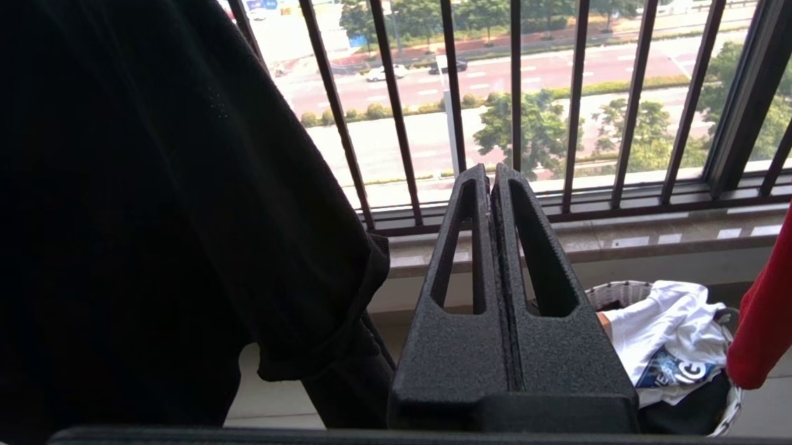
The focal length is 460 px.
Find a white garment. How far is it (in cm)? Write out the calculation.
Position in the image: (668, 338)
Opposite edges: (651, 286), (696, 388)
Apparent span = √((696 - 651)² + (388 - 286)²) = 111 px
Real span ≈ 21.3 cm
Distance from the camera = focal length · real span / apparent span = 460 · 21.3 / 111 = 88.3 cm
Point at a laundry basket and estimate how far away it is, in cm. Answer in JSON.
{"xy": [627, 291], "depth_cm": 102.3}
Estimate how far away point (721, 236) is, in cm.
115.3
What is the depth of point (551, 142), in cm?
111.0
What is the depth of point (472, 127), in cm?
108.6
